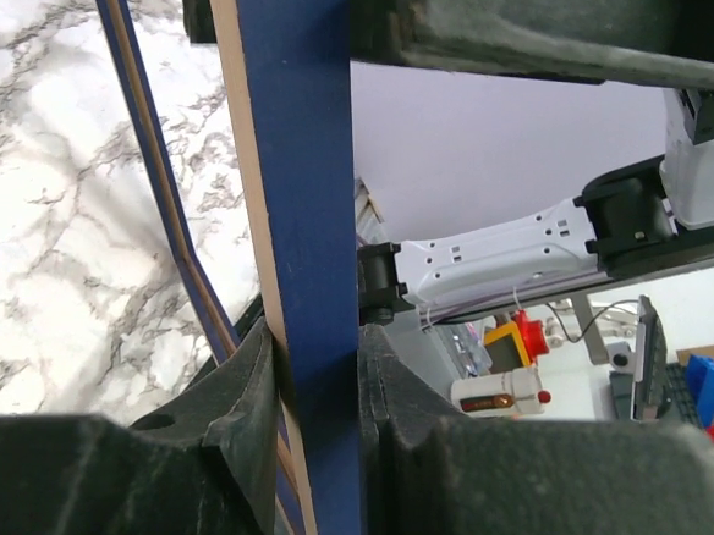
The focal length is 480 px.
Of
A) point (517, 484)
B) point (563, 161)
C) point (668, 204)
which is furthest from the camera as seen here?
point (563, 161)

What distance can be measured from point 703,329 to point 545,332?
1.358m

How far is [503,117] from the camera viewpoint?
28.42 inches

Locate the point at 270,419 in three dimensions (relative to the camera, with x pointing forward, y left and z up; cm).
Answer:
(10.1, 1.8, -3.2)

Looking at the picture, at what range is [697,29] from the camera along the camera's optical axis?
9.8cm

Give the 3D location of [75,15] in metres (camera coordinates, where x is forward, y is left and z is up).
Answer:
(0.427, 0.255, 0.229)

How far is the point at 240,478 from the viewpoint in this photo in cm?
7.0

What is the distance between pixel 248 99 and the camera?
0.291 ft

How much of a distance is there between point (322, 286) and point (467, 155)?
27.81 inches

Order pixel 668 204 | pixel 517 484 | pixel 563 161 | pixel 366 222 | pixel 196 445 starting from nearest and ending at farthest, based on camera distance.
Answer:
1. pixel 517 484
2. pixel 196 445
3. pixel 668 204
4. pixel 563 161
5. pixel 366 222

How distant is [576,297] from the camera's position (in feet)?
2.747

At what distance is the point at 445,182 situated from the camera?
2.640 feet

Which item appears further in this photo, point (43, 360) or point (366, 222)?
point (366, 222)

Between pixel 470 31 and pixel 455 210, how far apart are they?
30.70 inches

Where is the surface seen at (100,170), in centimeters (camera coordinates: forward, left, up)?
(40.9, 22.2, 8.4)

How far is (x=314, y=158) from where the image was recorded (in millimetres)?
100

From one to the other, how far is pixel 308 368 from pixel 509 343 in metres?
1.387

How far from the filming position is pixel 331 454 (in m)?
0.133

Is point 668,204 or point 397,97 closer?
point 668,204

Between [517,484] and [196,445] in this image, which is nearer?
[517,484]

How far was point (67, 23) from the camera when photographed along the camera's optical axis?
417mm

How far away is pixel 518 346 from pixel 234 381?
143.1 centimetres

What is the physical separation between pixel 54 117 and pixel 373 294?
1.096ft
